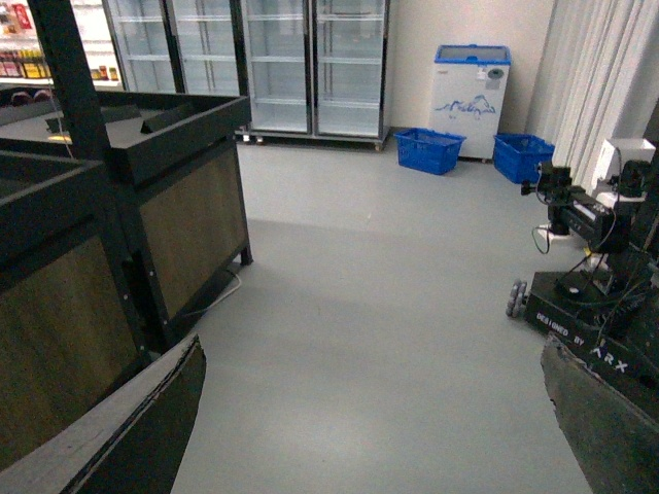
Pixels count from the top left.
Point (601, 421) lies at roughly eight centimetres from the camera.
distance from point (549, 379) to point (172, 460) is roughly nine centimetres
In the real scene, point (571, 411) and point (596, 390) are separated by one centimetre, point to point.
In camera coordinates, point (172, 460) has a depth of eight centimetres.
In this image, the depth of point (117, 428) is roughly seven centimetres.
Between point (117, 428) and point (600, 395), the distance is nine centimetres.
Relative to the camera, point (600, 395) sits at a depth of eight centimetres.
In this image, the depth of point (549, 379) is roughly ten centimetres.
